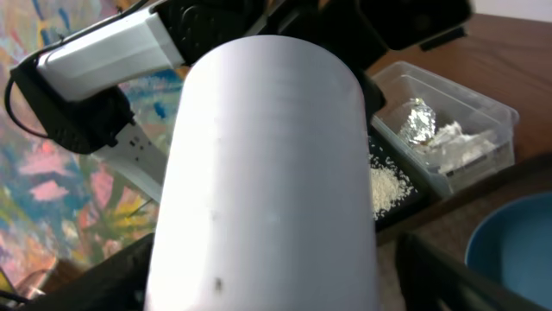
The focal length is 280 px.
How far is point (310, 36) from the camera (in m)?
0.150
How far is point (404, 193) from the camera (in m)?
0.477
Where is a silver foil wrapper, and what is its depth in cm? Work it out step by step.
Pixel: (417, 132)
Endpoints: (406, 120), (434, 123)
Apparent span = sqrt((434 - 406)^2 + (123 - 120)^2) = 28 px
True span ≈ 5.1 cm
Distance from the camera = focal length * true span / apparent span = 280 * 5.1 / 28 = 51.0 cm
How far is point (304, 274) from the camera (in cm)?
6.2
